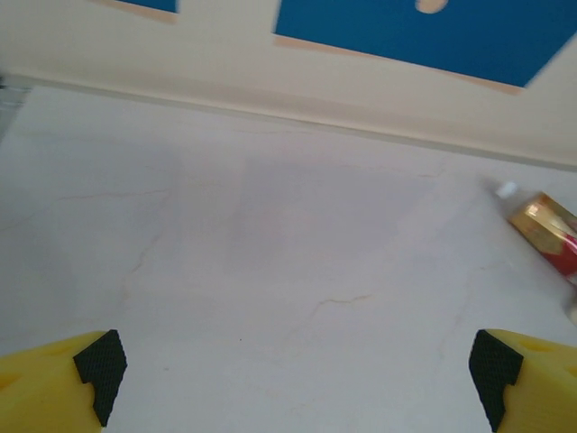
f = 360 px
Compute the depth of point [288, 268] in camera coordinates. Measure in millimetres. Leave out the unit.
436

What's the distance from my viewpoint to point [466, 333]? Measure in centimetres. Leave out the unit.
44.7

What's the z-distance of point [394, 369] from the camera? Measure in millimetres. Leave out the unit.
400

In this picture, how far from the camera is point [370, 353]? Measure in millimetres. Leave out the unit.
404

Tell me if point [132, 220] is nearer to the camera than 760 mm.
yes

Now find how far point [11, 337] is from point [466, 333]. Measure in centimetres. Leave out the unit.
50.1

